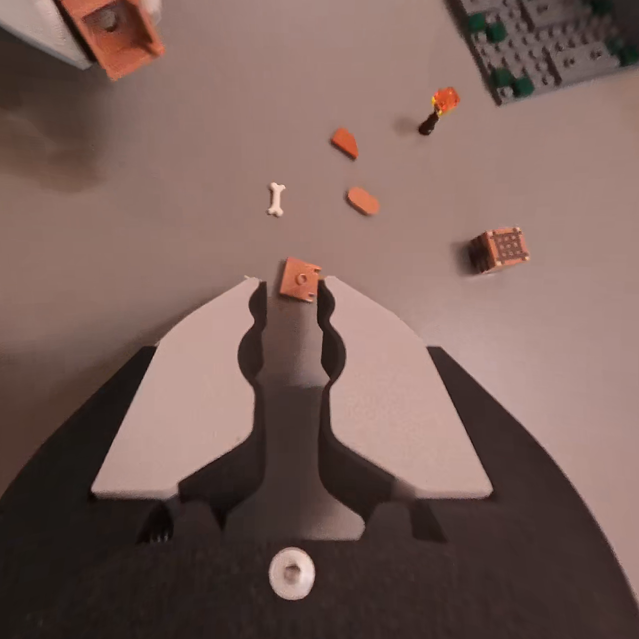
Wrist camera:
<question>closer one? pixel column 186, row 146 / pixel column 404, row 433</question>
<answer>pixel column 404, row 433</answer>
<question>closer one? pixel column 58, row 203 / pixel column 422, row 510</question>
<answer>pixel column 422, row 510</answer>
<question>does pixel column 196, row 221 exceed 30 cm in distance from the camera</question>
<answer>no</answer>
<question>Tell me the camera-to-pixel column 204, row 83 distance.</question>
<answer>17.0 cm</answer>
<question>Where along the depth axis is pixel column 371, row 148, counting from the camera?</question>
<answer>17.9 cm</answer>
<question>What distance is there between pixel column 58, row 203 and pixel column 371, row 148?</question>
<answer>14.2 cm</answer>
